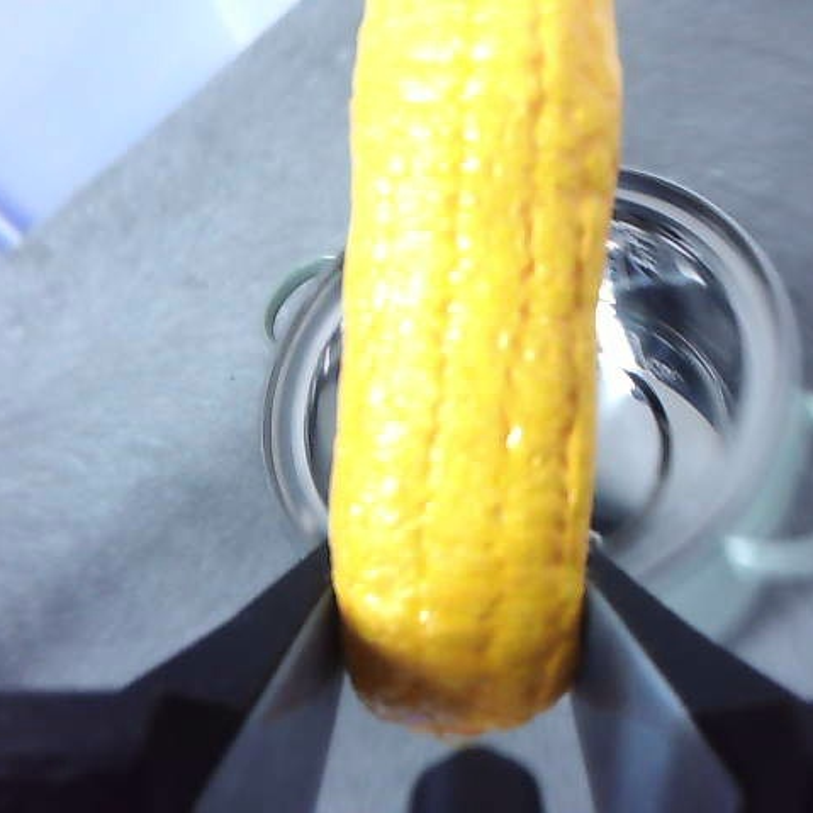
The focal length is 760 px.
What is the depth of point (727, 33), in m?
0.597
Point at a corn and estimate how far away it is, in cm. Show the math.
Position in the image: (470, 340)
Endpoints: (342, 358), (596, 371)
Apparent size = √((596 - 342)² + (371 - 358)²) = 254 px
Actual size ≈ 3.3 cm
Distance = focal length × actual size / apparent size = 760 × 3.3 / 254 = 9.9 cm
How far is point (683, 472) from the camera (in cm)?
39.6
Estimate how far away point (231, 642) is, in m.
0.082
